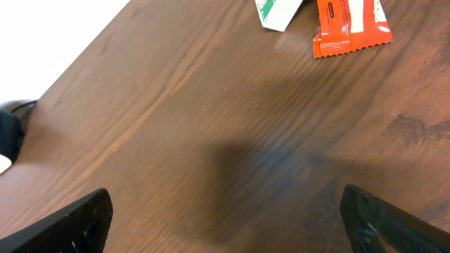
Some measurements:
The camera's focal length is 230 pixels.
In the gripper's own coordinates, how far up or down is the packet at column 349, row 25 from its approach axis? 6.9 cm up
The gripper must shift which way to line up with the packet at column 349, row 25, left or right? right
How far does the arm still need to advance before the fingertips are even with the packet at column 349, row 25? around 10.9 cm
